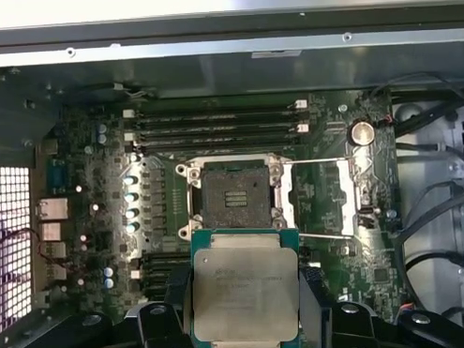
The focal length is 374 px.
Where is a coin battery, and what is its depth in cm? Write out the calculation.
Pixel: (362, 134)
Edge pixels: (349, 133), (374, 133)
Span in the image = 374 - 349 = 25 px
True span ≈ 2.2 cm
Depth = focal length * true span / span in the image = 374 * 2.2 / 25 = 32.9 cm
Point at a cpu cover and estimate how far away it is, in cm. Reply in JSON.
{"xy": [323, 196], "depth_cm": 32.4}
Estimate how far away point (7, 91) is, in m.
0.223
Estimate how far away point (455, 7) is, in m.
0.182
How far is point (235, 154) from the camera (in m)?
0.327
